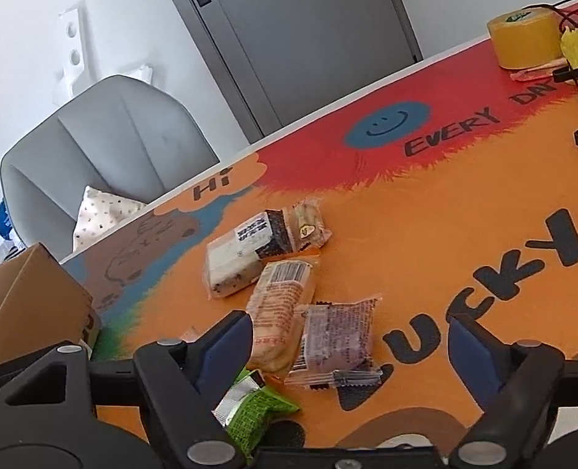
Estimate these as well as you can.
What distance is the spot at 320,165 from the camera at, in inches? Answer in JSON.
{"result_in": 17.9}

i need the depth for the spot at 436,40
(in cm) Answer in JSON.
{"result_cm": 165.7}

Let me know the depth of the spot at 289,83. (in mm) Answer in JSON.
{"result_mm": 1919}

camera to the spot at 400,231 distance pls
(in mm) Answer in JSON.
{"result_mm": 320}

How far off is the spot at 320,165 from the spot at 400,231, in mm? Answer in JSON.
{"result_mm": 158}

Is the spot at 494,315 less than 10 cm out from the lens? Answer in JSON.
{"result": false}

